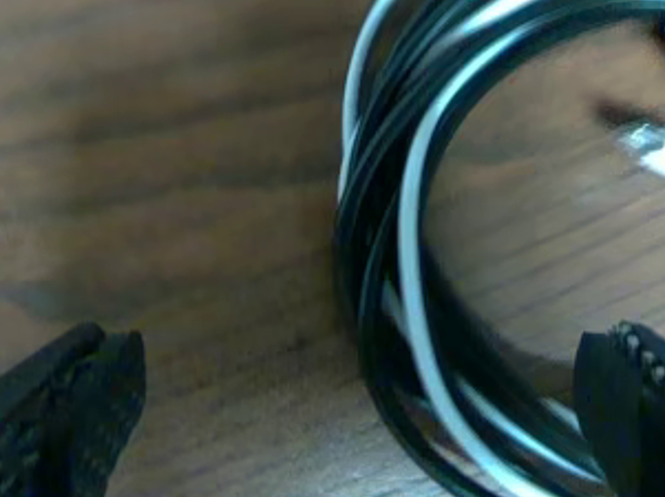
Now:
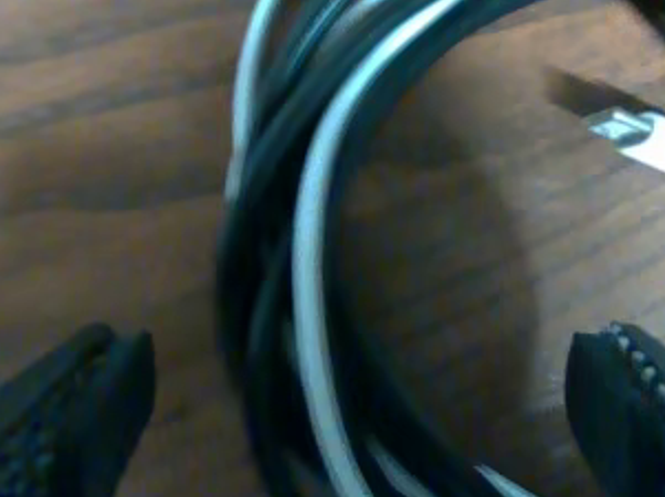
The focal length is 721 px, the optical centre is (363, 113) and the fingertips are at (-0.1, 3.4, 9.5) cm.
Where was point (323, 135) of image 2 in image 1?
[416, 145]
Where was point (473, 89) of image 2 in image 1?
[527, 103]
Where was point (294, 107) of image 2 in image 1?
[393, 120]
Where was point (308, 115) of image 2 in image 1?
[403, 127]
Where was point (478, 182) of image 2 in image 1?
[530, 176]
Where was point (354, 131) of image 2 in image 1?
[439, 140]
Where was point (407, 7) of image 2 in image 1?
[478, 45]
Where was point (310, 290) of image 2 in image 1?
[410, 263]
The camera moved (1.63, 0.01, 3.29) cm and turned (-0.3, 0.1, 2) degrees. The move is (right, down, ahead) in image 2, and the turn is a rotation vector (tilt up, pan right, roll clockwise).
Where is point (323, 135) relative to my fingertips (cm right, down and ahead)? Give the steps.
Same point in image 1: (416, 145)
Lens distortion: small
With the camera's turn undone = (416, 145) rotated by (0.3, -0.1, -2) degrees = (416, 139)
Disparity in x = 416 - 323 = 93 px
Pixels from centre = 416 - 363 = 53 px
Depth = (focal length * move right - pixels from centre * move ahead) / disparity = (721 * 1.63 - 53 * 3.29) / 93 = (1175.23 - 174.37) / 93 = 1000.86 / 93 = 10.8 cm
Right of the camera = (x - centre x) * depth / focal length = (323 - 363) * 10.8 / 721 = -0.6 cm
Down from the camera = (y - centre y) * depth / focal length = (135 - 113) * 10.8 / 721 = 0.3 cm
Offset = (right, down, depth) - fingertips = (-0.6, 0.3, 10.8) - (-0.1, 3.4, 9.5) = (-0.5, -3.1, 1.3) cm
Between the fingers? no
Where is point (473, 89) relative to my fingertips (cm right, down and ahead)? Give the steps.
Same point in image 1: (527, 103)
Lens distortion: small
With the camera's turn undone = (527, 103) rotated by (0.3, -0.1, -2) degrees = (525, 94)
Disparity in x = 525 - 473 = 52 px
Pixels from centre = 525 - 363 = 162 px
Depth = (focal length * move right - pixels from centre * move ahead) / disparity = (721 * 1.63 - 162 * 3.29) / 52 = (1175.23 - 532.98) / 52 = 642.25 / 52 = 12.4 cm
Right of the camera = (x - centre x) * depth / focal length = (473 - 363) * 12.4 / 721 = 1.9 cm
Down from the camera = (y - centre y) * depth / focal length = (89 - 113) * 12.4 / 721 = -0.4 cm
Offset = (right, down, depth) - fingertips = (1.9, -0.4, 12.4) - (-0.1, 3.4, 9.5) = (2.0, -3.8, 2.9) cm
Between the fingers? no
